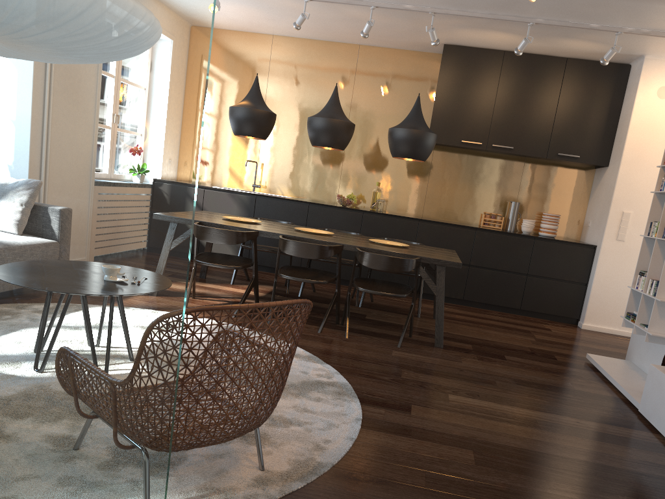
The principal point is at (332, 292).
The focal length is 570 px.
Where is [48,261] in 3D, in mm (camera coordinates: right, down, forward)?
(-481, -53, 973)

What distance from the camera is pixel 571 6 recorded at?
15.2ft

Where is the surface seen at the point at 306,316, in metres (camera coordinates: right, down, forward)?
(-0.09, 0.09, 2.08)

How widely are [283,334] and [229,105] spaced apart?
19.5 feet

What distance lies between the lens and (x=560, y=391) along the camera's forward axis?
379cm

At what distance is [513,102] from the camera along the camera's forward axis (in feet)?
20.5

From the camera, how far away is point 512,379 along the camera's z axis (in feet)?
12.8

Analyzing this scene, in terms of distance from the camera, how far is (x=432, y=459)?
8.28 feet

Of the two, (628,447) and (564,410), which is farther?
(564,410)

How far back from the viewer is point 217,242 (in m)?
4.34

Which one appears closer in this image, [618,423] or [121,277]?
[121,277]

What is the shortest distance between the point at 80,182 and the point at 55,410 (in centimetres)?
40

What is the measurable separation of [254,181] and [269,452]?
5.29 m

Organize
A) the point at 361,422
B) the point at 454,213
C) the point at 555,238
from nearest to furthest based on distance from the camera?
the point at 361,422
the point at 555,238
the point at 454,213

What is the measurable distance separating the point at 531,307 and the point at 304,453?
15.1ft

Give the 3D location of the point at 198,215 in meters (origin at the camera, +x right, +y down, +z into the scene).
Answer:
(-1.19, -0.69, 5.10)

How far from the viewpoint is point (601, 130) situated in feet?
20.2

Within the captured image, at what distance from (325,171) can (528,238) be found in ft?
8.41

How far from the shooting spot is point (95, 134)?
923 mm

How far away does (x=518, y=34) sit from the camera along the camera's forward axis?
18.3ft

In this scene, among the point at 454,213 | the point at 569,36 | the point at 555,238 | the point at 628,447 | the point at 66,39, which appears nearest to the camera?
the point at 66,39

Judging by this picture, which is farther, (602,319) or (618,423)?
(602,319)

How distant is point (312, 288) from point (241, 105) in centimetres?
197
